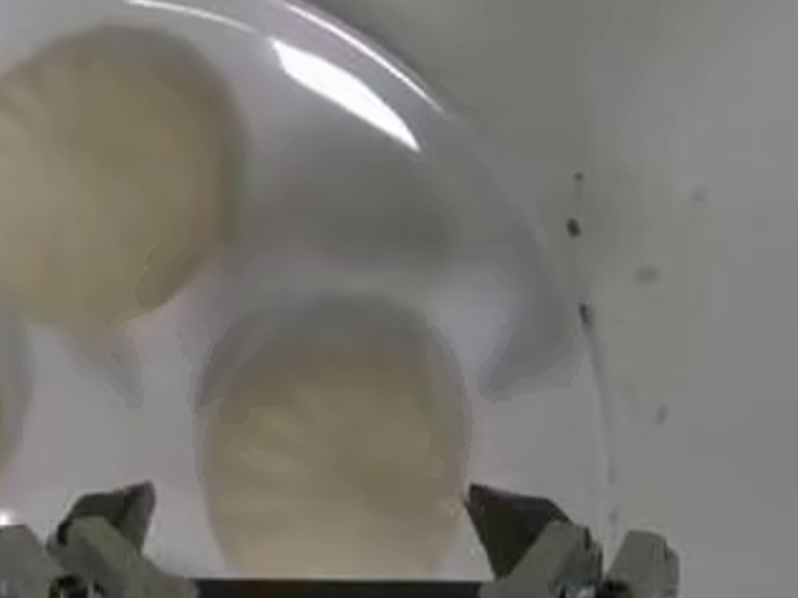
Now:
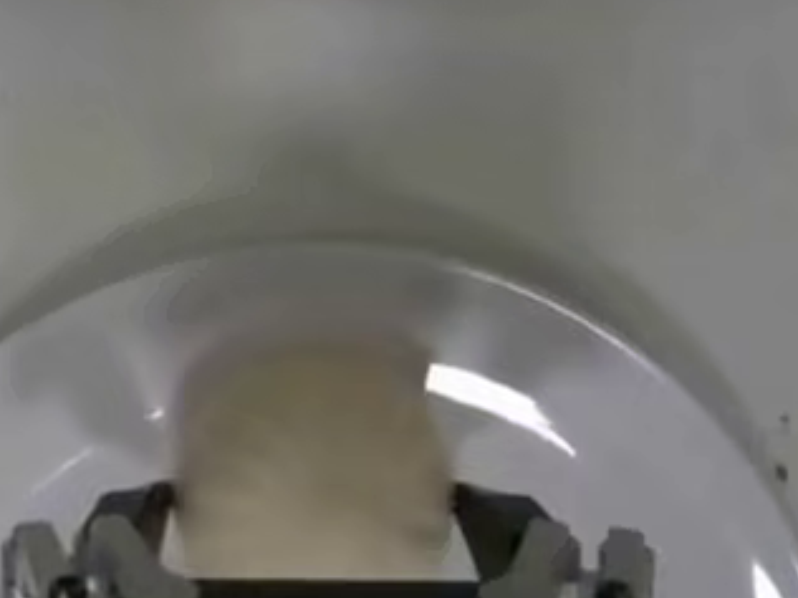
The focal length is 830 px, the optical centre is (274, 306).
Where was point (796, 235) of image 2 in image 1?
out of view
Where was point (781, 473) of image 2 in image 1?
[573, 229]
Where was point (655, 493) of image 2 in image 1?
[424, 223]
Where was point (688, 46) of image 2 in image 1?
out of view
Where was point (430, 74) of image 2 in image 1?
out of view
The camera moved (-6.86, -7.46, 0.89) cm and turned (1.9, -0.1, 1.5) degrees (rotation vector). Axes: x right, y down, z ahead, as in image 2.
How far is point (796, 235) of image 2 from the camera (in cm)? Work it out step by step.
Match in image 1: out of view, so can't triangulate
Depth: about 27.3 cm
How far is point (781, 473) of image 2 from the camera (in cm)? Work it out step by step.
Match in image 1: (573, 229)
Lens distortion: small
With the camera's turn undone = (573, 229) rotated by (-1.9, 0.1, -1.5) degrees = (572, 249)
Disparity in y = 249 - 473 = -224 px
Pixels from centre = 249 - 306 = -57 px
Depth = (focal length * move down - pixels from centre * move ahead) / disparity = (830 * (-7.46) - (-57) * 0.89) / (-224) = (-6191.8 - (-50.73)) / (-224) = -6141.07 / (-224) = 27.4 cm
